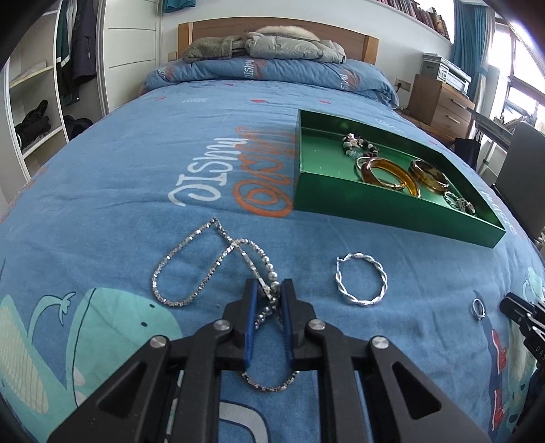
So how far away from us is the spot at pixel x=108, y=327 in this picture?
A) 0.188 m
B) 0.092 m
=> B) 0.092 m
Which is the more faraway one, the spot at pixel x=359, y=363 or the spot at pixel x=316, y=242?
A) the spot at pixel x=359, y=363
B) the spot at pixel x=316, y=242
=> B) the spot at pixel x=316, y=242
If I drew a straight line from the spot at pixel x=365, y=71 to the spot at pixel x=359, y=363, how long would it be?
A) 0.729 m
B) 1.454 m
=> B) 1.454 m
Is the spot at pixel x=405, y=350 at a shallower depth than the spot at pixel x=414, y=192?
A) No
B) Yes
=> B) Yes
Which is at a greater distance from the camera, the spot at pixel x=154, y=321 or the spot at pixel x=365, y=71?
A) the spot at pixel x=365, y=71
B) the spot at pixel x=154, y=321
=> A) the spot at pixel x=365, y=71
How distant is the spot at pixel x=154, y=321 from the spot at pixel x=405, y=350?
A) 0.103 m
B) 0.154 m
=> B) 0.154 m
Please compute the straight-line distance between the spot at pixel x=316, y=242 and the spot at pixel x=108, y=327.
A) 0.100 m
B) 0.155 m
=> B) 0.155 m
